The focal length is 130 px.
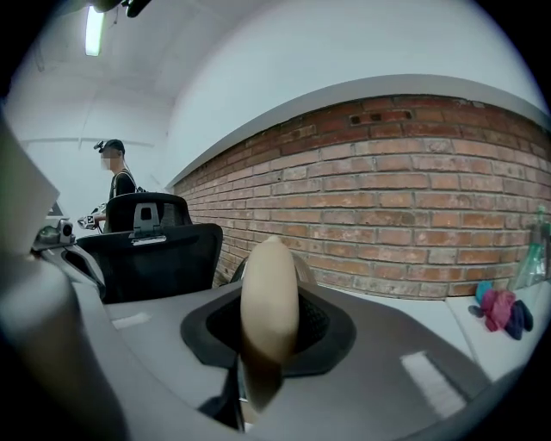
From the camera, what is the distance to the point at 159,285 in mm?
331

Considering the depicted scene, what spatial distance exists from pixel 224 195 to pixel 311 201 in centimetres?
60.7

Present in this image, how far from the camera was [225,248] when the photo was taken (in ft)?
2.882

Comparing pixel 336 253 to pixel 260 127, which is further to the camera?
pixel 260 127

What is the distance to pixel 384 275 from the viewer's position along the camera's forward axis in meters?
0.343

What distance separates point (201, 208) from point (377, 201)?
123.5cm

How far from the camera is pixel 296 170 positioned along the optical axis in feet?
1.743

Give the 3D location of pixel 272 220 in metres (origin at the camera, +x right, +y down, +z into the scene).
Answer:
(-0.005, 0.029, 0.618)

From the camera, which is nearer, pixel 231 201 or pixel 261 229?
pixel 261 229

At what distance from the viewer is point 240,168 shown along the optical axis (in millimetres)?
744

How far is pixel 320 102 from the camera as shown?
1.195ft

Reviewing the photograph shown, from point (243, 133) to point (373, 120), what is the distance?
0.561m

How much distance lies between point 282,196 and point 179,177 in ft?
4.320

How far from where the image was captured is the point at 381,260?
1.152 ft

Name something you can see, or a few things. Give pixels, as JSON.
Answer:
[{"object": "beige handle", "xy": [269, 304]}]

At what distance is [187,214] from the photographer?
18.07 inches

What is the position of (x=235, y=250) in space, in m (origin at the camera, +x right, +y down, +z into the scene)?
(-0.246, 0.228, 0.812)

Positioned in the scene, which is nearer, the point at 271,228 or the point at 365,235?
the point at 365,235
